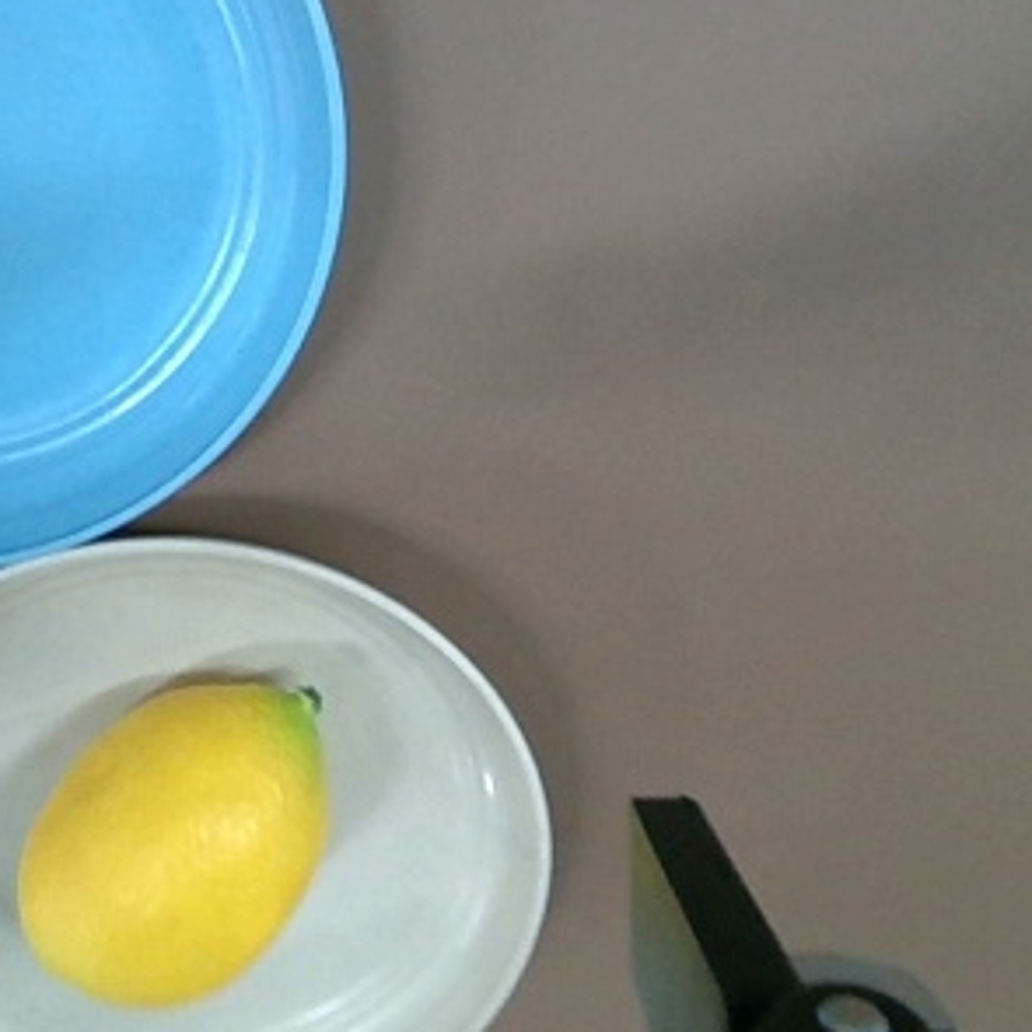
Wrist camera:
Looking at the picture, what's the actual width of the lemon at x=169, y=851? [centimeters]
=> Approx. 6.1 centimeters
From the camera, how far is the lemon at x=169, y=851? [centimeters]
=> Approx. 29.6 centimeters
